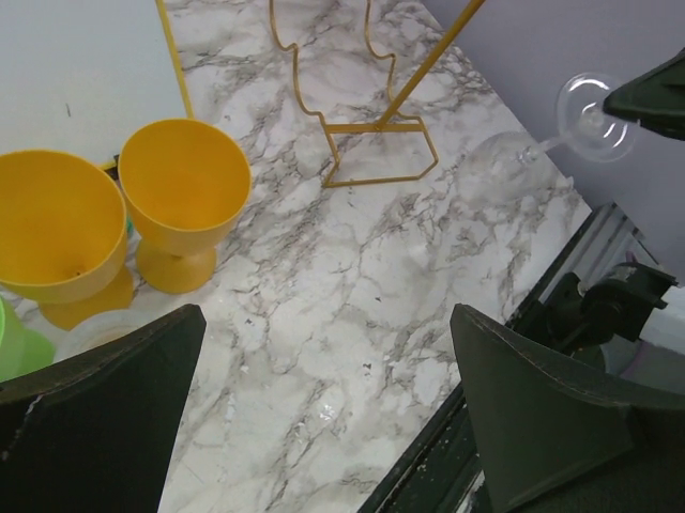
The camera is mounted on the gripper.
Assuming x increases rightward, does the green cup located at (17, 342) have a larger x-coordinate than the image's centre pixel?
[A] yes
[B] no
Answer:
B
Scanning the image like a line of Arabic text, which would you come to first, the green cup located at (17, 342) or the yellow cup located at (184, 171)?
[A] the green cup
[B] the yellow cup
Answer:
B
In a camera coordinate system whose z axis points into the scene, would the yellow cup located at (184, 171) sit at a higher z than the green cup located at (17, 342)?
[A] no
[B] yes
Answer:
B
